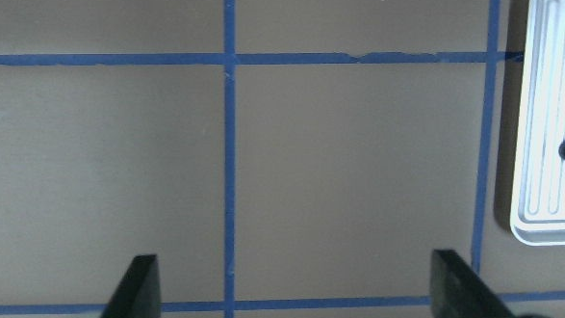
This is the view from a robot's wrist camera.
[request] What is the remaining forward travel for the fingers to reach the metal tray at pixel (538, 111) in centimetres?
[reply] around 26.4 cm
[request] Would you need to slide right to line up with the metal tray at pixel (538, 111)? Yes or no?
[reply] yes
